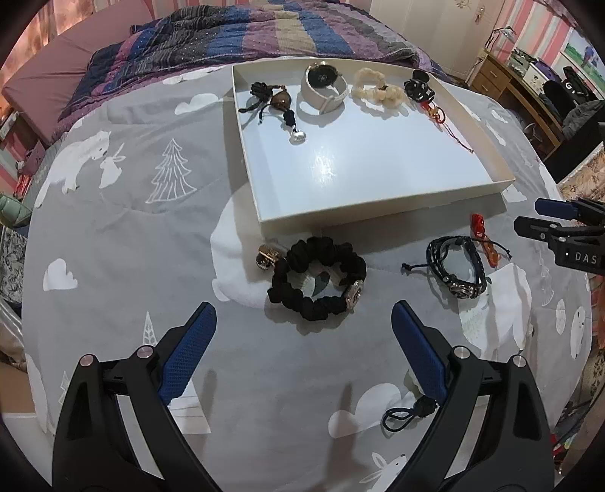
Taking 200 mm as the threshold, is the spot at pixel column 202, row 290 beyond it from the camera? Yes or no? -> No
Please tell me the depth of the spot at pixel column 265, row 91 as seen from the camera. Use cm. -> 23.3 cm
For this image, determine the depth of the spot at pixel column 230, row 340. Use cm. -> 14.9 cm
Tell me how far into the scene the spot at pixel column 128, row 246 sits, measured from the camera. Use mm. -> 164 mm
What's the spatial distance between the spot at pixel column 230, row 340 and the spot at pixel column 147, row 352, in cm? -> 8.8 cm
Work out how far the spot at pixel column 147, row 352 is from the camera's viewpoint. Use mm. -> 66 mm
